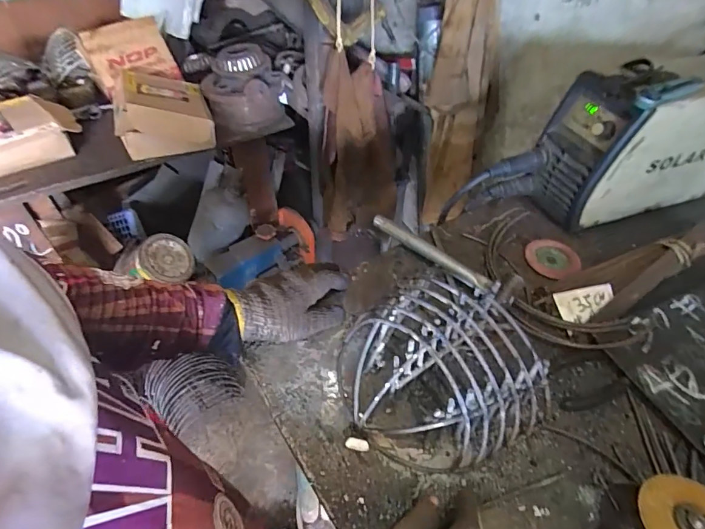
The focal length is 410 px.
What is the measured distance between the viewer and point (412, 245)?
64.1 cm

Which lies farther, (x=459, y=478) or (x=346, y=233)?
(x=346, y=233)

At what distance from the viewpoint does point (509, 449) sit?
45.7 cm

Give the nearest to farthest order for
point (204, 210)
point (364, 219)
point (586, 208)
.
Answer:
point (586, 208) < point (204, 210) < point (364, 219)

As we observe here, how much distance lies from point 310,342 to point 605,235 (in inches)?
21.36

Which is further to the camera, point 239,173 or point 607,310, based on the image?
point 239,173

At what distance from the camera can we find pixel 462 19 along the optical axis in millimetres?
926

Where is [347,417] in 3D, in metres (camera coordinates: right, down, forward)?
(-0.006, 0.175, 0.465)

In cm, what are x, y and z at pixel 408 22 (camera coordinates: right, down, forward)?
(16.4, -71.4, 119.9)

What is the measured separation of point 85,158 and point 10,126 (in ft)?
0.523

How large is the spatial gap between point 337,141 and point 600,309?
2.387 ft

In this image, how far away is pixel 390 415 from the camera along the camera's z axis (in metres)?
0.475

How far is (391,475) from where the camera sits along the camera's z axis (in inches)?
16.82

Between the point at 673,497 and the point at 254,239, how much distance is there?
46.02 inches

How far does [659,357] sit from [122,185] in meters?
1.906

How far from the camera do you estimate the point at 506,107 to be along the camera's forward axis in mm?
1124

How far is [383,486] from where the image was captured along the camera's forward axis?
0.419 m

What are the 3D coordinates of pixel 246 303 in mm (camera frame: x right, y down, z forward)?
(-125, 45, 476)

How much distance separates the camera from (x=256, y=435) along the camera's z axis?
131.2cm

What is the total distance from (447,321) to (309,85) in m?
0.880

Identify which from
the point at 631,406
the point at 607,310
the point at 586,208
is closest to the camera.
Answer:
the point at 631,406

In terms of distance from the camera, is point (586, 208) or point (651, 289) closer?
point (651, 289)

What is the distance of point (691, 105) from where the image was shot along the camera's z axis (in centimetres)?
56.6
